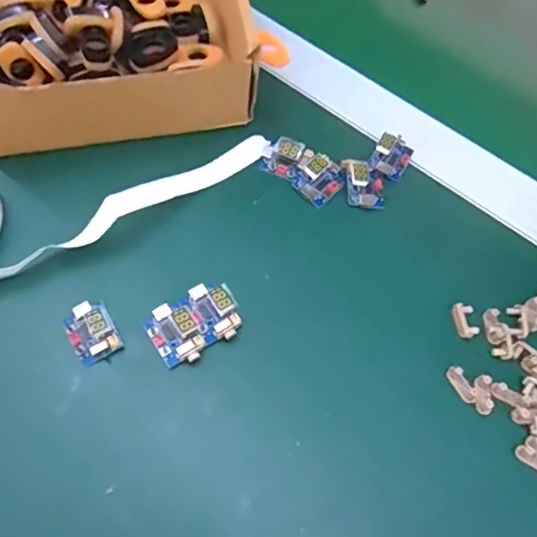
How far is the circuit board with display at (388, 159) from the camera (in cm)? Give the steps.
Opposite edges: (401, 137), (381, 175)
True size ≈ 2.7 cm
Size in the image = √((401 - 381)² + (175 - 137)²) = 43 px
Focal length ≈ 550 px
Depth = focal length × true size / size in the image = 550 × 2.7 / 43 = 34.5 cm
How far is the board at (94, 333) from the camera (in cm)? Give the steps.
Opposite edges: (76, 304), (104, 359)
True size ≈ 3.1 cm
Size in the image = √((104 - 76)² + (359 - 304)²) = 62 px
Depth = focal length × true size / size in the image = 550 × 3.1 / 62 = 27.5 cm
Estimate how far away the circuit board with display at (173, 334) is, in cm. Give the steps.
Opposite edges: (160, 305), (192, 362)
True size ≈ 3.3 cm
Size in the image = √((192 - 160)² + (362 - 305)²) = 65 px
Depth = focal length × true size / size in the image = 550 × 3.3 / 65 = 27.9 cm
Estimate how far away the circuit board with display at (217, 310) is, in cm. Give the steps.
Opposite edges: (200, 283), (228, 340)
True size ≈ 3.3 cm
Size in the image = √((228 - 200)² + (340 - 283)²) = 64 px
Depth = focal length × true size / size in the image = 550 × 3.3 / 64 = 28.4 cm
